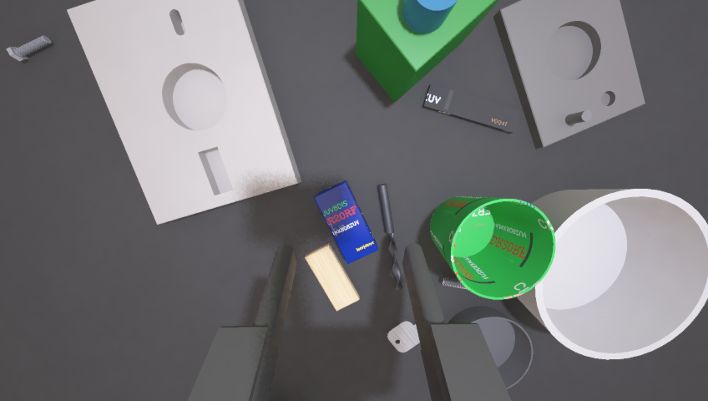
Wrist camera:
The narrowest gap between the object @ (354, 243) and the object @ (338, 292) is 0.9 cm.
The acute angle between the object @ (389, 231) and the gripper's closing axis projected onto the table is 80 degrees.
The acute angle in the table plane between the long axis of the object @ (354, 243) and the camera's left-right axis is 64 degrees.
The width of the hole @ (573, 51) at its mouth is 3.8 cm.
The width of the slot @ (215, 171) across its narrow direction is 1.4 cm.
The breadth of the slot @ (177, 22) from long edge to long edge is 0.7 cm.
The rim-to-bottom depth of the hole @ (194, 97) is 1.0 cm.
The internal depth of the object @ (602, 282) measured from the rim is 4.1 cm.
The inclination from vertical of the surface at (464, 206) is 6 degrees.
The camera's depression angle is 82 degrees.
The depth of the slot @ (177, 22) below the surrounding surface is 1.1 cm.
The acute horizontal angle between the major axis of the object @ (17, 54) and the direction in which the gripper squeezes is 23 degrees.
